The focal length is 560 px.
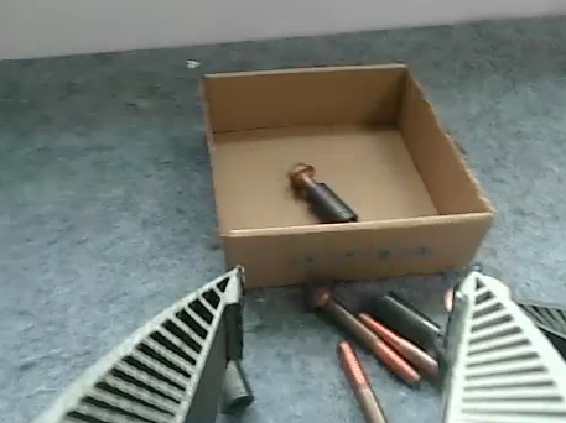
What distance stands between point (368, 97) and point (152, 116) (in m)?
0.167

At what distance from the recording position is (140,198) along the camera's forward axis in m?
0.377

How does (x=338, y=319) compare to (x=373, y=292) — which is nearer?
(x=338, y=319)

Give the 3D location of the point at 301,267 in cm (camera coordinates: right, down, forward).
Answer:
(1.1, 3.2, 32.3)

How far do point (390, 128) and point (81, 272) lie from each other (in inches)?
9.92

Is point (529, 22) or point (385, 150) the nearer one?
point (385, 150)

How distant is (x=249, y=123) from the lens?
42.1 centimetres

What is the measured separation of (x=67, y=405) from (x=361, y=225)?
229 mm

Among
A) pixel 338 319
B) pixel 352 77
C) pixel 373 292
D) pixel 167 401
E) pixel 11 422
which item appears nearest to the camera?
pixel 167 401

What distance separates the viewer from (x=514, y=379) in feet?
0.302

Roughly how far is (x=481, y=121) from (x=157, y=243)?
0.276 m

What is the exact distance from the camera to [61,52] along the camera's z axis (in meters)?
0.480

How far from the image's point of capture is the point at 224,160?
0.403m

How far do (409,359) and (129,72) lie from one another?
12.78 inches

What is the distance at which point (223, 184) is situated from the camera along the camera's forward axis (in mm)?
386

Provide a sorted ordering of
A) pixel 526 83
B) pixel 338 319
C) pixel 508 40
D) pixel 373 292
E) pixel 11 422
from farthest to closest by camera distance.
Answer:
pixel 508 40
pixel 526 83
pixel 373 292
pixel 338 319
pixel 11 422

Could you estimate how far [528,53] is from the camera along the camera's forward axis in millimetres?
526

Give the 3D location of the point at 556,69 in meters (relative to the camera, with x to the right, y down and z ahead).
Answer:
(0.249, -0.129, 0.512)

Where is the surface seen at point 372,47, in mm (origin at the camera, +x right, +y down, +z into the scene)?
(83, -153, 518)

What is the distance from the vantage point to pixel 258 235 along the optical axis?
29.3cm

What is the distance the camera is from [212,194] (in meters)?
0.383

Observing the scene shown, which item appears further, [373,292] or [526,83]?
[526,83]

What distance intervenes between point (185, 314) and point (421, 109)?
31.7 centimetres
